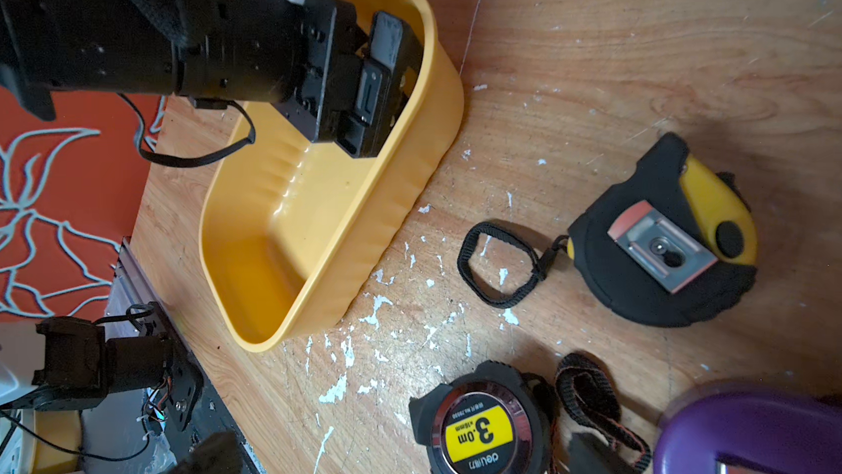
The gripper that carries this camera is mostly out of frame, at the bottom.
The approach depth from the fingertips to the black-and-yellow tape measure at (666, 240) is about 6 cm.
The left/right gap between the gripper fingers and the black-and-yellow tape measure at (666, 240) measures 10 cm to the right.
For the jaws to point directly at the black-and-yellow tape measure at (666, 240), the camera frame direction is up.
